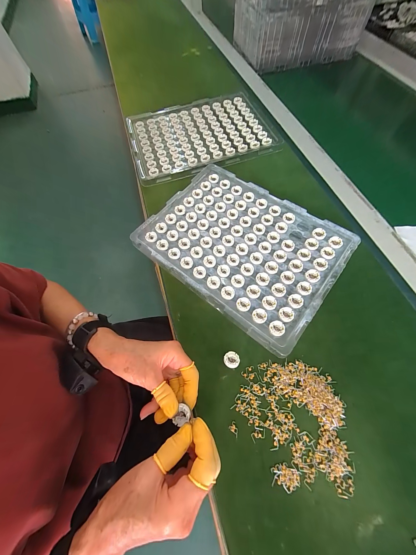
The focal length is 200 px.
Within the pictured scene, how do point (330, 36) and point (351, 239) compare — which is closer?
point (351, 239)

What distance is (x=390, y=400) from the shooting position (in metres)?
0.270

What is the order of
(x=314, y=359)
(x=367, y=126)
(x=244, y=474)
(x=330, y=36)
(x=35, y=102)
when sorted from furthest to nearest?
1. (x=35, y=102)
2. (x=367, y=126)
3. (x=330, y=36)
4. (x=314, y=359)
5. (x=244, y=474)

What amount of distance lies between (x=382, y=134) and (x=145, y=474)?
1334mm

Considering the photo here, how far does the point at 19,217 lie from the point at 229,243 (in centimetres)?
174.5

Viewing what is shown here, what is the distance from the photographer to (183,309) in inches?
13.41

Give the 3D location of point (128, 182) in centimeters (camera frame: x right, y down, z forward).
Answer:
(-62.2, -74.4, 157.0)

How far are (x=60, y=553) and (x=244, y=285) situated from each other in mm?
351

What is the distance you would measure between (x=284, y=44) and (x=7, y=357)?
98.0 centimetres

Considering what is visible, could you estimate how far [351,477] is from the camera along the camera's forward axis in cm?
24.2

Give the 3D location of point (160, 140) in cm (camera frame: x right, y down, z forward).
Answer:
(-12.2, -35.0, 51.3)

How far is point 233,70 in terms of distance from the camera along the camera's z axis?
0.687 meters

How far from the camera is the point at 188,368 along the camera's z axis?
259 mm

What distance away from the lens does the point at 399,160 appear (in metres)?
0.931

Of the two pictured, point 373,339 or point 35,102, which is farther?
point 35,102

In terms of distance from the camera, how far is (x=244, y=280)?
1.131ft

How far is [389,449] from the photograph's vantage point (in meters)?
0.249

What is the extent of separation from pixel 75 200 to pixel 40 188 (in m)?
0.282

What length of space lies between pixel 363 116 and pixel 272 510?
123.8 centimetres

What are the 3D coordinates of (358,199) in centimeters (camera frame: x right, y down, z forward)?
(31.1, -16.1, 41.6)

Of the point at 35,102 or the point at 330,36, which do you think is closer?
the point at 330,36

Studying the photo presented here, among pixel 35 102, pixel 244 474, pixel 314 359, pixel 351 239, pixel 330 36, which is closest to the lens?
pixel 244 474

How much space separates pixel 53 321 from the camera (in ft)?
1.006
